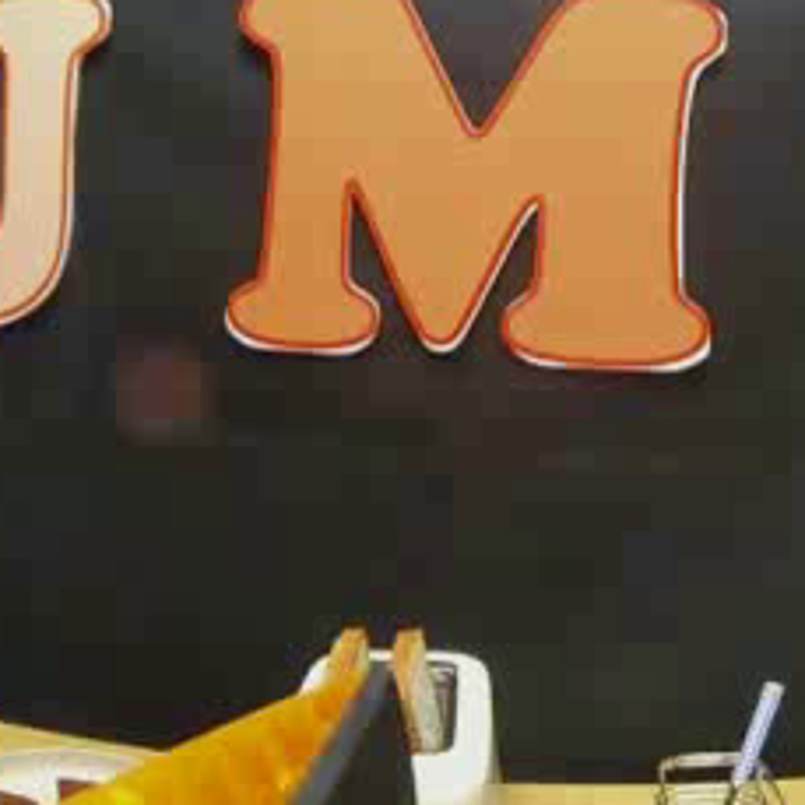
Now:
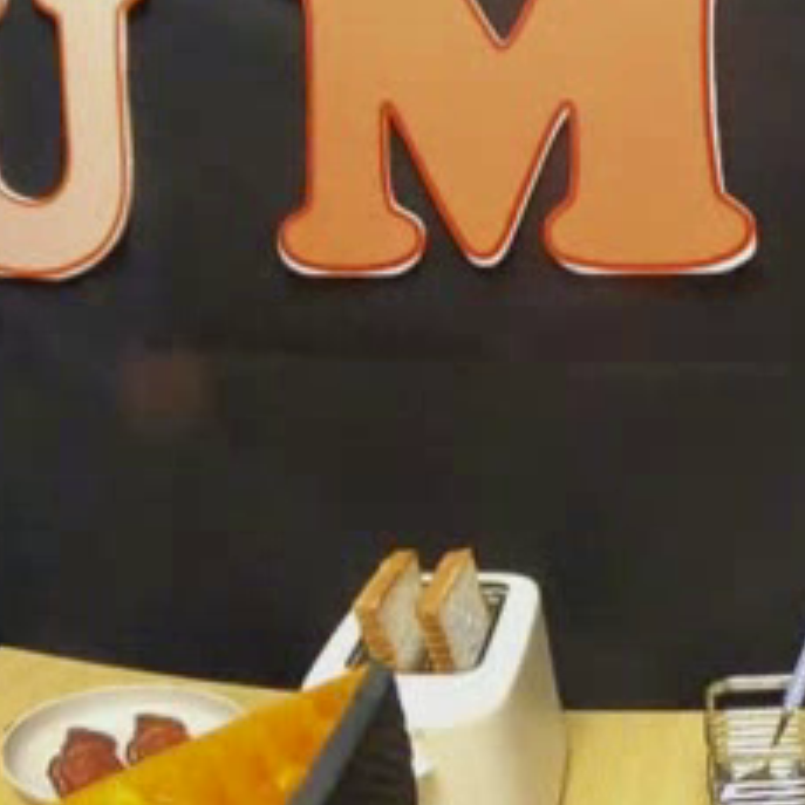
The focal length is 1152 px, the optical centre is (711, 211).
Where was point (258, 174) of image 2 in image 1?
[209, 240]
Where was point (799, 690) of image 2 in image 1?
[746, 766]
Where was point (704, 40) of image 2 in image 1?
[676, 146]
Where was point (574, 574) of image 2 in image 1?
[511, 662]
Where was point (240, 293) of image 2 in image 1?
[176, 357]
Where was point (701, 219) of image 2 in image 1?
[659, 320]
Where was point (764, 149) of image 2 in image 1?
[724, 256]
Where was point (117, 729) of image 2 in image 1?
[38, 792]
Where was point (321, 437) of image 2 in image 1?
[252, 510]
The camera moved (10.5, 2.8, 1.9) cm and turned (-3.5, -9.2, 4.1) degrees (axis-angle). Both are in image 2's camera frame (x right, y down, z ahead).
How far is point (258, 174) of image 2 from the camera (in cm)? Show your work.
Match in image 1: (209, 240)
Lens distortion: too large to triangulate
Depth ≈ 83.1 cm
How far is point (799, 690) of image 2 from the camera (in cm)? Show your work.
Match in image 1: (746, 766)
Lens distortion: too large to triangulate
Depth ≈ 66.8 cm
